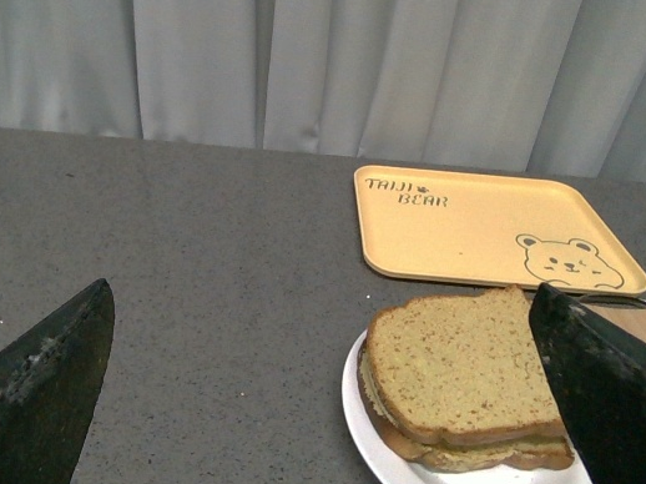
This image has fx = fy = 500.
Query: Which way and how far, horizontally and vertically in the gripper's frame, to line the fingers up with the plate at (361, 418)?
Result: Right by 5.4 centimeters and down by 24.6 centimeters.
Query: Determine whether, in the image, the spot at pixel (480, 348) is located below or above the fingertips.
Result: Below.
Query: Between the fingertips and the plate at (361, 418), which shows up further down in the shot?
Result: The plate at (361, 418).
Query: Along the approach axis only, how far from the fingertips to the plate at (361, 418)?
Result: Roughly 15.6 centimeters.
